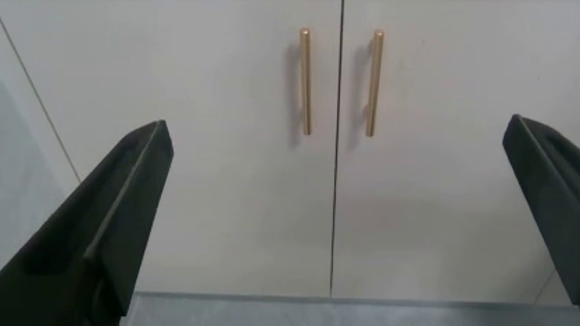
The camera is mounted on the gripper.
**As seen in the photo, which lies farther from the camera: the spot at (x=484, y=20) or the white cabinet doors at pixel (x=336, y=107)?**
Looks like the white cabinet doors at pixel (x=336, y=107).

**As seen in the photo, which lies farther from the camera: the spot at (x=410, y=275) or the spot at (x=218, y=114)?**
Looks like the spot at (x=410, y=275).

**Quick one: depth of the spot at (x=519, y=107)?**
Around 56.3 cm.

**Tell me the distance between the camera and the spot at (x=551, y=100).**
Its depth is about 55.5 cm.

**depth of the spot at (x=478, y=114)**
57.9 cm or so.

